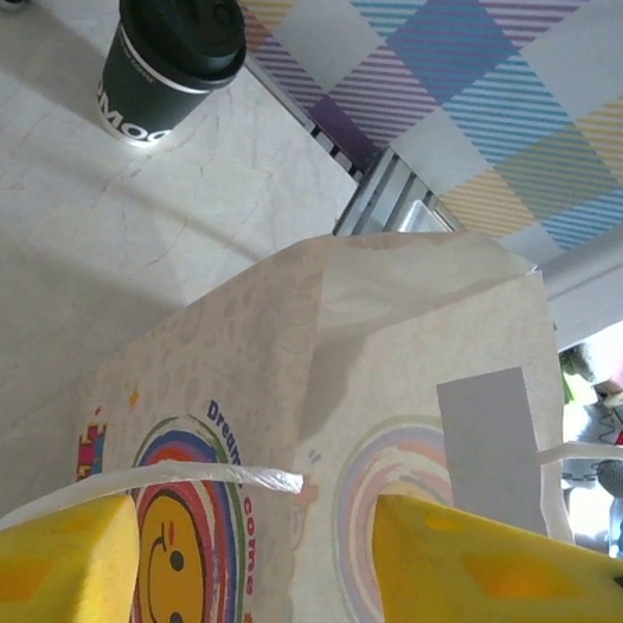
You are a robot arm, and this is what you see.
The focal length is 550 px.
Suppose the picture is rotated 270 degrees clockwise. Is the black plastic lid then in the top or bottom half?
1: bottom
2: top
1
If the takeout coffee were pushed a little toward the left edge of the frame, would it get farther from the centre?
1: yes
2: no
1
